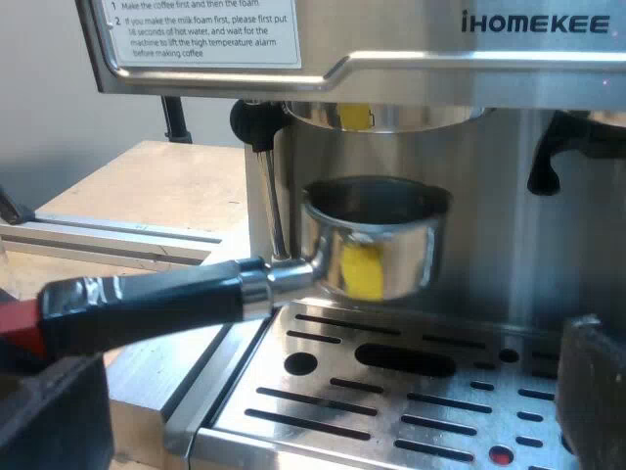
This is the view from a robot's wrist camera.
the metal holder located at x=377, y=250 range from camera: 23.3 centimetres.
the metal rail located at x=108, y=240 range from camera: 54.6 centimetres.
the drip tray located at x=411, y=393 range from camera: 31.2 centimetres.
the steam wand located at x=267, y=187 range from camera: 34.6 centimetres.
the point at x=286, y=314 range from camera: 37.4 centimetres.
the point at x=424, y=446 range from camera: 28.4 centimetres.
